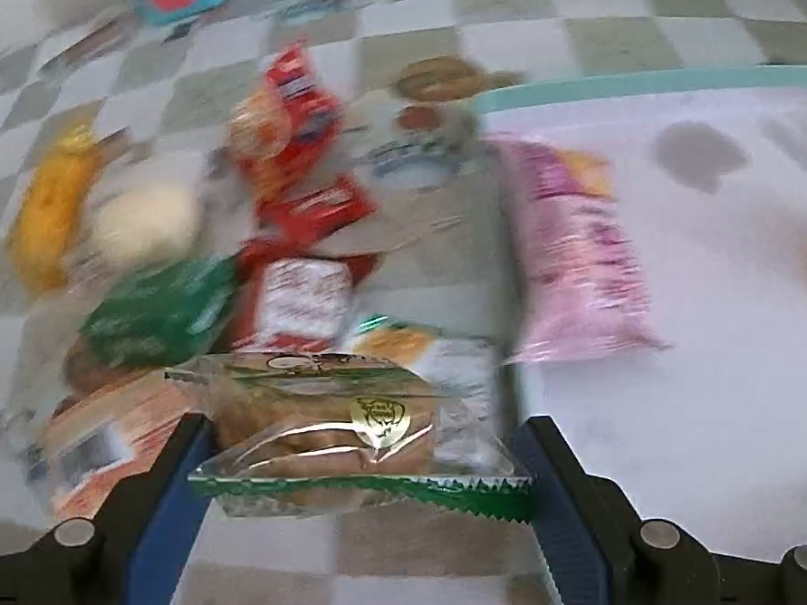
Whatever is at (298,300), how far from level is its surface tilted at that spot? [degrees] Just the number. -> 18
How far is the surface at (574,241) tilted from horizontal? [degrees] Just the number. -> 11
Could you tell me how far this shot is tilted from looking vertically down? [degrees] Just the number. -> 27
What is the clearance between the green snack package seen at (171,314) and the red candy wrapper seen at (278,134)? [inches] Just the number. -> 2
